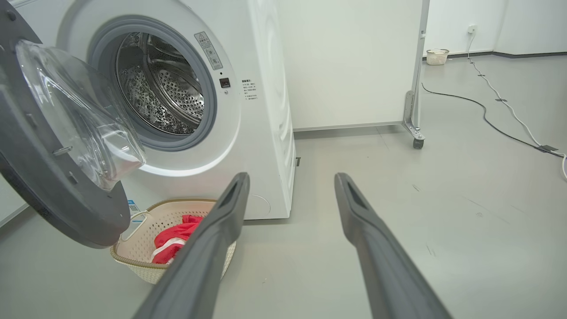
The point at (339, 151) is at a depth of 995 millimeters.
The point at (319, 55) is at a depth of 898 millimeters.
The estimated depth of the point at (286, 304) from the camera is 467 millimeters.
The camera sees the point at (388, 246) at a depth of 66 millimeters.
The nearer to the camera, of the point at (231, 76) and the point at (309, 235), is the point at (231, 76).
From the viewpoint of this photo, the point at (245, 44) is 407 millimeters away.
